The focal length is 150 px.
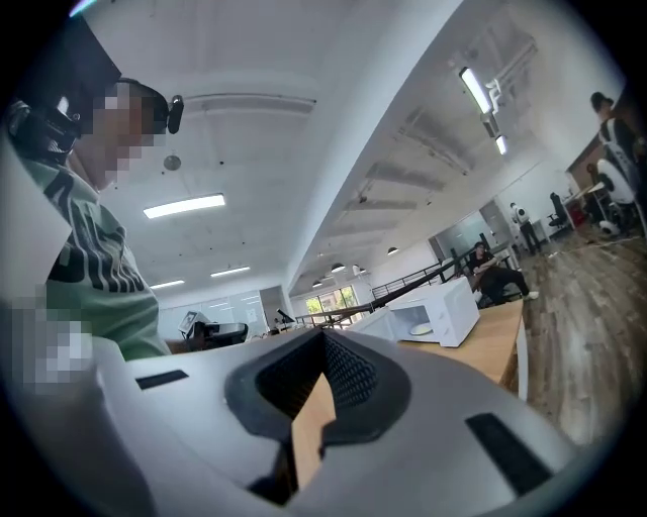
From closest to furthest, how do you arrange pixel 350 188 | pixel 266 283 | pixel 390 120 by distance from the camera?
pixel 390 120 < pixel 350 188 < pixel 266 283

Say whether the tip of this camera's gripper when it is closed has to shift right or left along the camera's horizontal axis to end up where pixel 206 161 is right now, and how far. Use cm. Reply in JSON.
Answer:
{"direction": "left", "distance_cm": 188.1}

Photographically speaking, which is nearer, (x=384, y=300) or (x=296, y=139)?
(x=384, y=300)

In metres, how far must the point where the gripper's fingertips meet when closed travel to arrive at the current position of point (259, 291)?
5.974

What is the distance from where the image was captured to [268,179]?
107.27 inches

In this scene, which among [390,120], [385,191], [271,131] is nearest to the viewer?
[390,120]

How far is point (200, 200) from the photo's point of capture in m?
1.638

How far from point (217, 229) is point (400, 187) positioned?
5469 millimetres

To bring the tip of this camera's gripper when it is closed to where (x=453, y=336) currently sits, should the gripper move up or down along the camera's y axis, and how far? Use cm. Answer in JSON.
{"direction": "down", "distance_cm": 28.9}

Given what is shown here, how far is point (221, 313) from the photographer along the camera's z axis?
15.092 ft

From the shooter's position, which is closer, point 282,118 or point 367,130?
point 367,130

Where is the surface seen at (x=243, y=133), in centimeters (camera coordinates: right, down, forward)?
(-119.2, -180.1, 171.9)

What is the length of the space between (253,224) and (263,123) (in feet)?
8.812

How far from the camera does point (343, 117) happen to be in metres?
1.170

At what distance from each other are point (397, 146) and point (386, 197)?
7.089 feet

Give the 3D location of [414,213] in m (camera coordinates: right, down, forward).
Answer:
(3.975, -1.909, 6.051)

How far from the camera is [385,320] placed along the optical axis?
0.880 m

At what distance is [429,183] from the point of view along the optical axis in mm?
4280

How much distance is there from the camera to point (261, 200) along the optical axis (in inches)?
125.96

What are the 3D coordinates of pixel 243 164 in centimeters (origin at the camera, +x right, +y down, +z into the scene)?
(-139.9, -159.3, 220.7)

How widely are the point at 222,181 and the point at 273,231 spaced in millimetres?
2331

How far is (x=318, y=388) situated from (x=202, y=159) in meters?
3.132

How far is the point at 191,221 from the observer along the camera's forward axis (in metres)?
2.881

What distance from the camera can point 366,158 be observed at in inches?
44.78

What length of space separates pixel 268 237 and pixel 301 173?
2.972m

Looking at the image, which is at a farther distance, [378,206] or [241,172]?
[378,206]

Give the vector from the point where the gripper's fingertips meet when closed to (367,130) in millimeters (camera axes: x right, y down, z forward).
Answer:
(334, -1022, 849)
